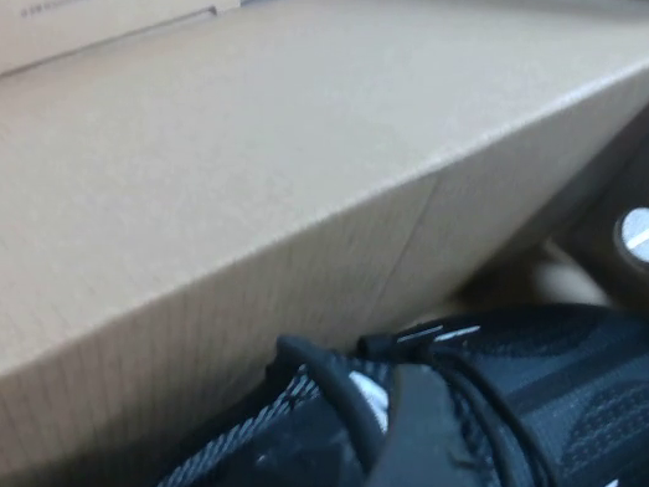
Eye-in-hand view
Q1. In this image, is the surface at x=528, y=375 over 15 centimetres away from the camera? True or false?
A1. true

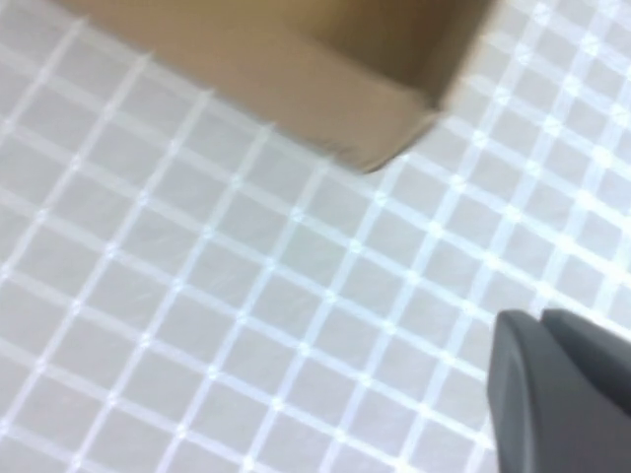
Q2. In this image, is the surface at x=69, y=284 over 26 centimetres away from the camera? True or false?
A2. true

